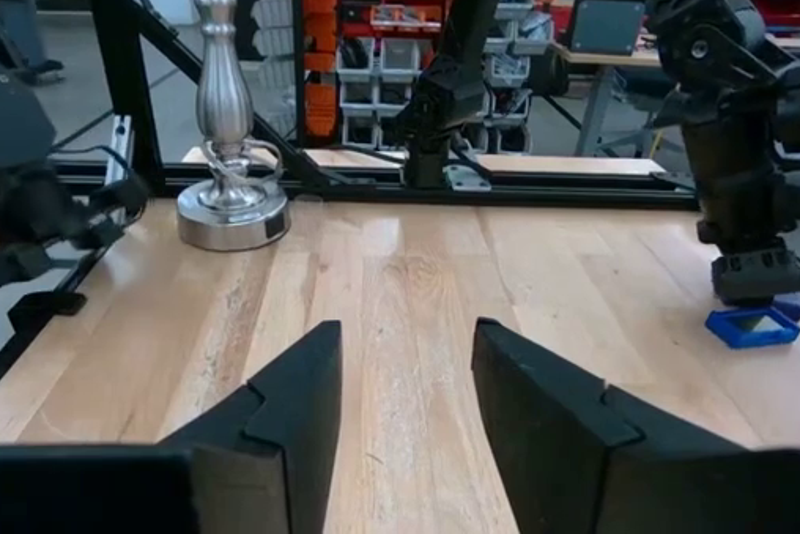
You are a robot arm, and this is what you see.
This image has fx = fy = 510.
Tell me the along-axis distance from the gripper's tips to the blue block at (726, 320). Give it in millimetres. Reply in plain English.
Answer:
Along the tool axis, the blue block at (726, 320) sits beyond the tool tip by 290 millimetres.
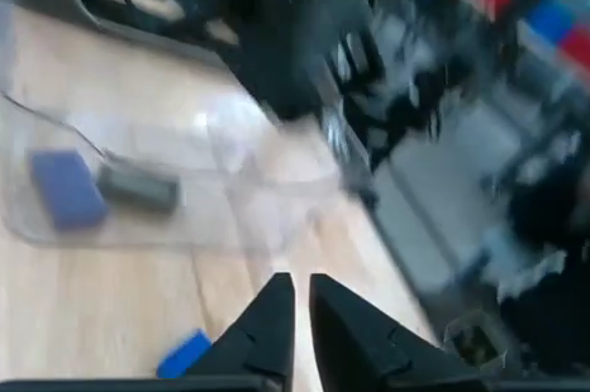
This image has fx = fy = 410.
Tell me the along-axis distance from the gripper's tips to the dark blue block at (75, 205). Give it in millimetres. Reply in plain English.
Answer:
Along the tool axis, the dark blue block at (75, 205) sits beyond the tool tip by 177 millimetres.
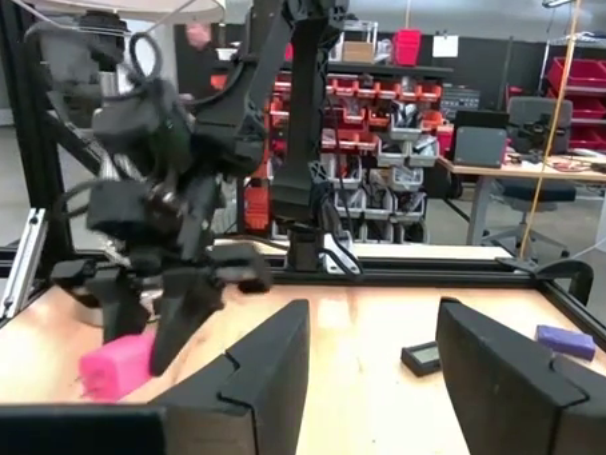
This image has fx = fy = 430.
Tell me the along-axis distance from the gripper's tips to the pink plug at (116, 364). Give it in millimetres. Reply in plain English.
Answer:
Along the tool axis, the pink plug at (116, 364) sits beyond the tool tip by 139 millimetres.
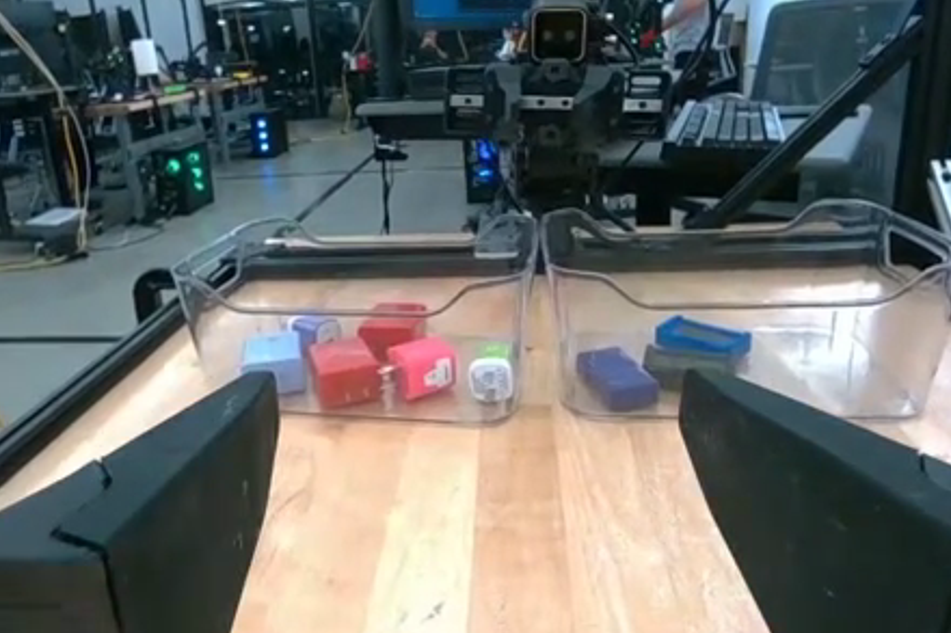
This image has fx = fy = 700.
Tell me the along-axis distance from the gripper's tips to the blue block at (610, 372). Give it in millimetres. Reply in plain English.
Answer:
Along the tool axis, the blue block at (610, 372) sits beyond the tool tip by 307 millimetres.
